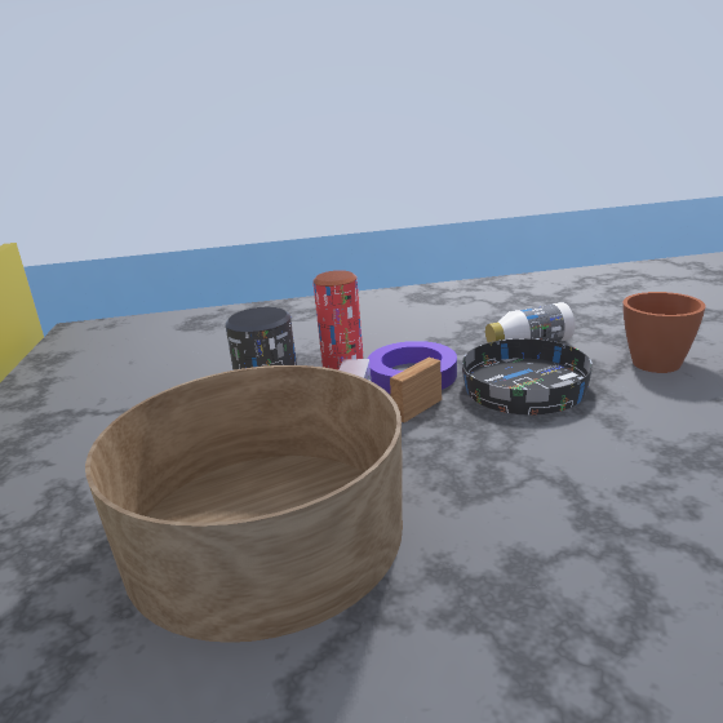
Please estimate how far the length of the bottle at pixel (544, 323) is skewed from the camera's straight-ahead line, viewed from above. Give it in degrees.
75
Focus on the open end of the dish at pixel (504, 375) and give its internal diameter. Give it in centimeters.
14.4
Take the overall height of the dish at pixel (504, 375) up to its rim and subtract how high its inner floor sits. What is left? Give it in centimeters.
2.5
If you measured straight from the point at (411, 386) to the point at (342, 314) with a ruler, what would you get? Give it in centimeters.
13.1
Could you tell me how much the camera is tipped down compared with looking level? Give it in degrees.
24
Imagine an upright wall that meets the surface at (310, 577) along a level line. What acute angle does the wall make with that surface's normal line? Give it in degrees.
87
